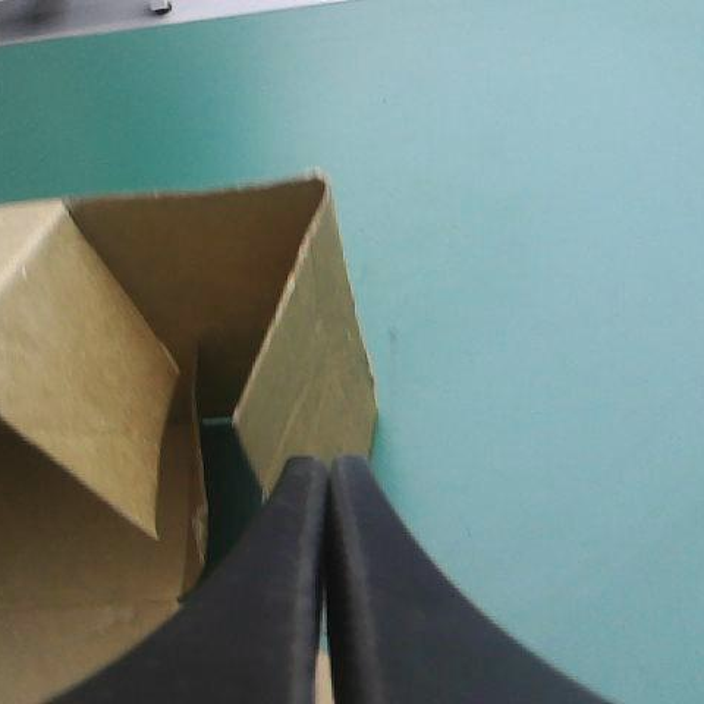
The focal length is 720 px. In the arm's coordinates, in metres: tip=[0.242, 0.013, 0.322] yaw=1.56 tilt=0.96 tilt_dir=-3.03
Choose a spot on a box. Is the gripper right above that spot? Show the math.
Box: pixel (21, 468)
Going straight down, the gripper lands at: (405, 693)
Offset right in the picture ≈ -0.211 m
Offset up in the picture ≈ 0.114 m
Picture right, in the arm's axes = (cos(yaw), sin(yaw)) = (cos(1.56), sin(1.56)) = (0.011, 1.000)
Picture up, in the arm's axes = (-sin(yaw), cos(yaw)) = (-1.000, 0.011)
Move = offset right × picture right + offset up × picture up = -0.211 × (0.011, 1.000) + 0.114 × (-1.000, 0.011) = (-0.116, -0.210) m
Target = tip + move = (0.242, 0.013) + (-0.116, -0.210) = (0.126, -0.197) m
Distance to move = √((-0.116)² + (-0.210)²) = 0.240 m
Lined up (within 0.02 m)? 0.240 ≥ 0.02, so no
